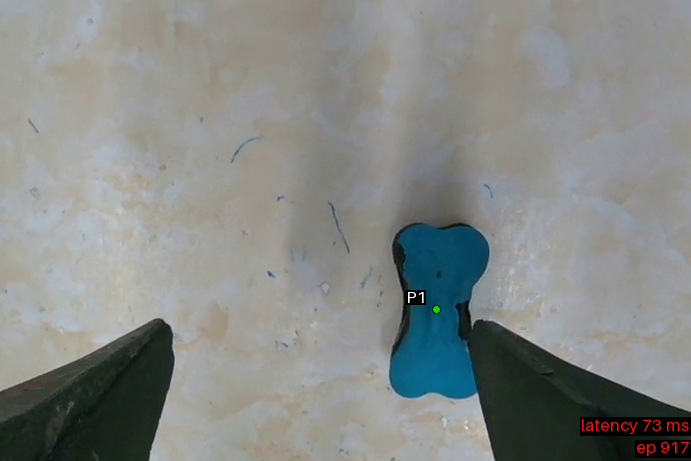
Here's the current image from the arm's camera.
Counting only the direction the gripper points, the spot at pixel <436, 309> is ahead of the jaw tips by 37 mm.
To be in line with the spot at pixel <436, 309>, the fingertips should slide 44 mm to the right.
